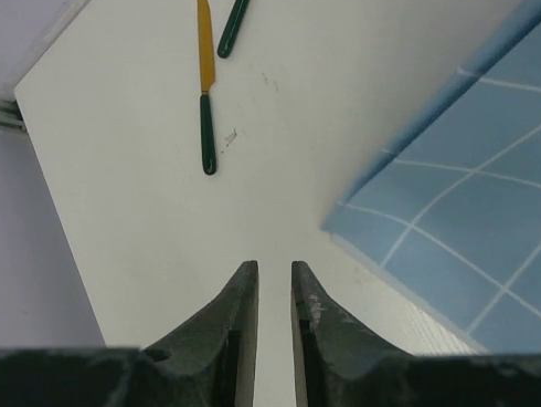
Find the depth of point 501,138. No need to be exact. -> 310 millimeters
How far off is point 501,170 from point 501,138? No need to be exact. -> 23 millimeters
What depth does the camera see point 364,192 at? No need to be exact. -> 359 millimeters
I need to know: is point 363,152 nearer the camera than point 103,116 is? -> yes
Depth to point 208,106, please. No need to be exact. -> 441 millimeters
Point 501,170 vs point 64,404: is the first one nearer the camera? -> no
